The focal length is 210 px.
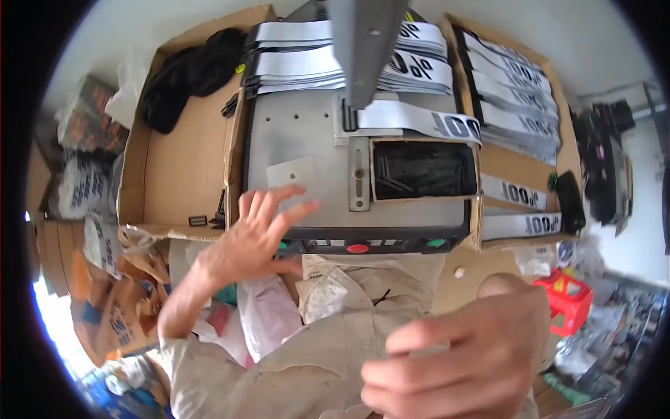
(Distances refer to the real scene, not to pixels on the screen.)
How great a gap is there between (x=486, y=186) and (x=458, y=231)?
0.537ft

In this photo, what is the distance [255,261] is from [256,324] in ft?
1.88

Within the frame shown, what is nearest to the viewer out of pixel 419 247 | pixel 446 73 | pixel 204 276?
pixel 204 276

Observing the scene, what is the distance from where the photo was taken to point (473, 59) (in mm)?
318

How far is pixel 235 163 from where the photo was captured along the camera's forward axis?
12.19 inches

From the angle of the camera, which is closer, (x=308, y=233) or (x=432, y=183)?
(x=432, y=183)

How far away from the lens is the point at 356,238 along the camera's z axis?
352 mm

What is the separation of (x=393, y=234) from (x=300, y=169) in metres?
0.18

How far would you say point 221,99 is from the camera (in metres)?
0.38

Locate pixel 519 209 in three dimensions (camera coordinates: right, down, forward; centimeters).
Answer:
(39.4, 0.4, 40.1)

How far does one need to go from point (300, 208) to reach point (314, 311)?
0.31m

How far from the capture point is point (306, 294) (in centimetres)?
45.6

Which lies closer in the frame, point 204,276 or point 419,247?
point 204,276

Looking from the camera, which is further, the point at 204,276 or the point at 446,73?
the point at 446,73

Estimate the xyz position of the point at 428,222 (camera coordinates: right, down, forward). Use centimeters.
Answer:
(11.7, 2.2, 32.3)

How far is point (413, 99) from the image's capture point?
0.36m

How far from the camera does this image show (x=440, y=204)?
1.039ft

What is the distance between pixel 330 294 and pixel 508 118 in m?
0.56

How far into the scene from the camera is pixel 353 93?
189 millimetres

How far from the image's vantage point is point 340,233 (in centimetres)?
34.7

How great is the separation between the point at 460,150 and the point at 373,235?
0.694 feet

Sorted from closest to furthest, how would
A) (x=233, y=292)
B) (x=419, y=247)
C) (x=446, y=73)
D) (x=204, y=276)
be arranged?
(x=204, y=276)
(x=446, y=73)
(x=419, y=247)
(x=233, y=292)

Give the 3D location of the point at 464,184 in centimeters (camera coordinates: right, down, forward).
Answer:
(18.4, -3.9, 32.3)
